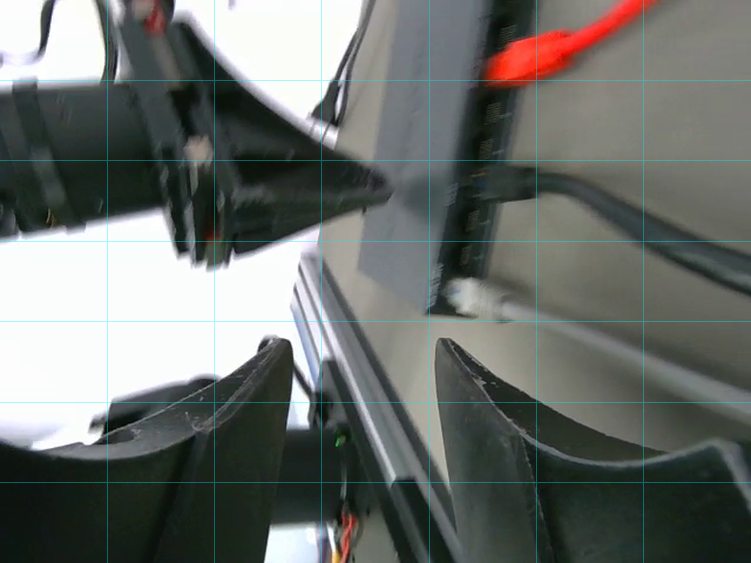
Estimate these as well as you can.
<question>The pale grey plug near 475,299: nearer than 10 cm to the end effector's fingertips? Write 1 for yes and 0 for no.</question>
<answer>1</answer>
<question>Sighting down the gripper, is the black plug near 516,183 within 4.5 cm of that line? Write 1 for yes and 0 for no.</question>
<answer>0</answer>
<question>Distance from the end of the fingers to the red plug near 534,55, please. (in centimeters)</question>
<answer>11.4</answer>
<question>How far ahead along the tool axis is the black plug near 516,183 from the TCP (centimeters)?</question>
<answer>4.8</answer>
